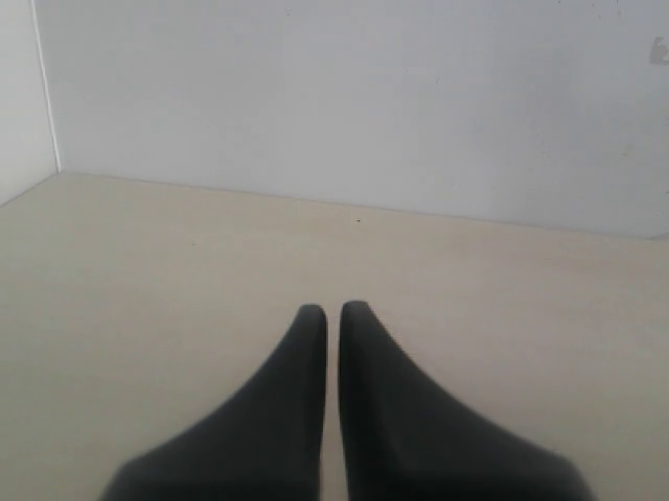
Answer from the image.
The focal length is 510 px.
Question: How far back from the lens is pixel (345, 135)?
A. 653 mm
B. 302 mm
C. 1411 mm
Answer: A.

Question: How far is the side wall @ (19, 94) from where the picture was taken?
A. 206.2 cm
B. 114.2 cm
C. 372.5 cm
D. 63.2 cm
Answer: D.

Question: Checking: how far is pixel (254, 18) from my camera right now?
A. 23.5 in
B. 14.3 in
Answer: A.

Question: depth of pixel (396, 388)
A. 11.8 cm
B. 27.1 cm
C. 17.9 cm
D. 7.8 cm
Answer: D.

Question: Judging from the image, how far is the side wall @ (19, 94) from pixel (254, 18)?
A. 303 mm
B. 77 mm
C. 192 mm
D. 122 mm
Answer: A.

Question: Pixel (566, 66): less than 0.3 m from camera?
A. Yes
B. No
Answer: B.

